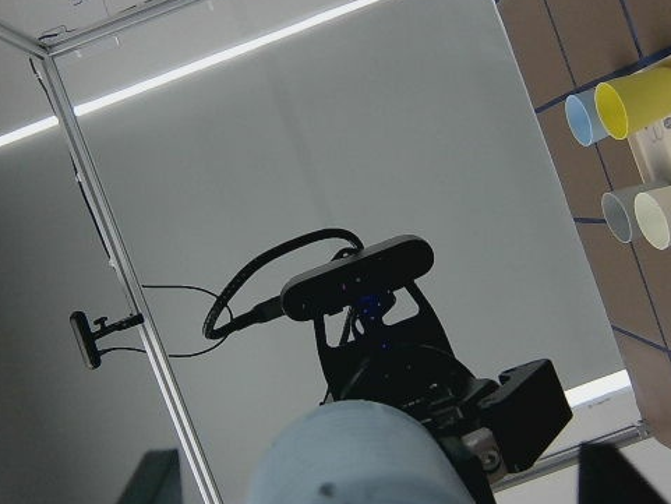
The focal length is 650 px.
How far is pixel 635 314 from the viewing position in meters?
1.22

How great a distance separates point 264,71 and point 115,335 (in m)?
1.27

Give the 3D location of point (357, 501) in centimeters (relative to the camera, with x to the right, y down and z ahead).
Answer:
(0.6, 6.9, 18.2)

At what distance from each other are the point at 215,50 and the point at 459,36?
90.6 cm

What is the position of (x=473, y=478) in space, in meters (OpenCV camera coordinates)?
(0.044, 0.072, 0.211)

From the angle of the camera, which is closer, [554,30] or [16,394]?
[554,30]

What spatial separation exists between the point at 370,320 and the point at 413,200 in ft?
6.87

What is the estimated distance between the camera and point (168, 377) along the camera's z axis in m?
1.43

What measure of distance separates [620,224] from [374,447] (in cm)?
85.6

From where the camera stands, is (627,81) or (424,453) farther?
(627,81)

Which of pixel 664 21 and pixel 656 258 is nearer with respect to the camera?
pixel 664 21

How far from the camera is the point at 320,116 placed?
2407 mm

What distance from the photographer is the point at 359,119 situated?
240.3 cm

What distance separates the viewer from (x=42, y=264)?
2432 millimetres

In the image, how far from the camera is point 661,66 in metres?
0.82

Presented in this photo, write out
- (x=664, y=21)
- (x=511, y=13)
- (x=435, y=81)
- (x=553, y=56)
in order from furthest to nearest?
(x=435, y=81) → (x=511, y=13) → (x=553, y=56) → (x=664, y=21)

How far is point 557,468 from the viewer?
140.6 cm

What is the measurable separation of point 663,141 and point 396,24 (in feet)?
5.40

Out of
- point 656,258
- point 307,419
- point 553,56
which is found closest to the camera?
point 307,419

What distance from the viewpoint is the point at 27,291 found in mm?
2443

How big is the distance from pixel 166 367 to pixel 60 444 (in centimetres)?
134.3

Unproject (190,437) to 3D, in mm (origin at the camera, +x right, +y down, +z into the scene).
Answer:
(-321, 410, 1450)

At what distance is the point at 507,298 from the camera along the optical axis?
7.985 ft
